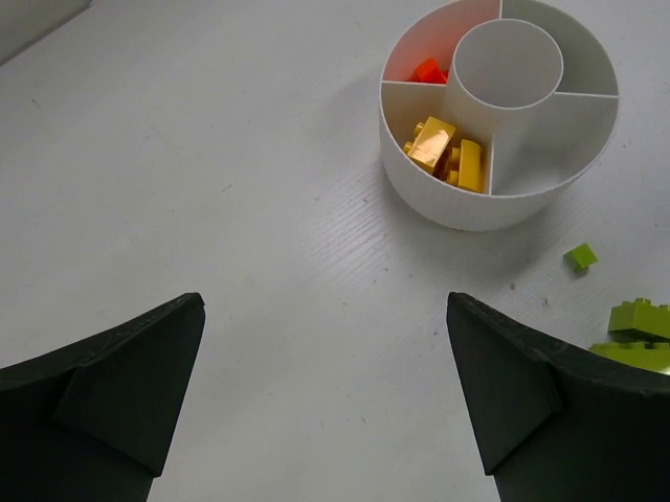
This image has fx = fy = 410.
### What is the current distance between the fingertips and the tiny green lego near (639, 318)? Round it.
25 centimeters

